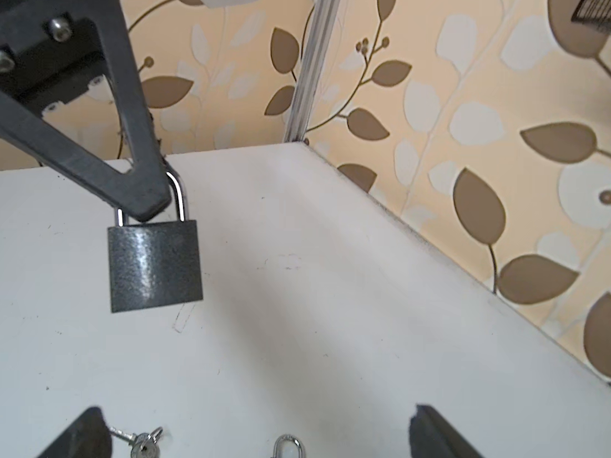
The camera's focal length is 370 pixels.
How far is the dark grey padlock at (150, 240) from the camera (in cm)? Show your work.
Actual size ≈ 3.1 cm
Edge pixels: (108, 244), (197, 236)
Size in the image = √((197 - 108)² + (244 - 236)²) = 89 px
Depth = focal length × actual size / size in the image = 370 × 3.1 / 89 = 12.9 cm
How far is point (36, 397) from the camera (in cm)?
31.1
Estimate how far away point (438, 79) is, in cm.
61.0
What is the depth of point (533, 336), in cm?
50.0
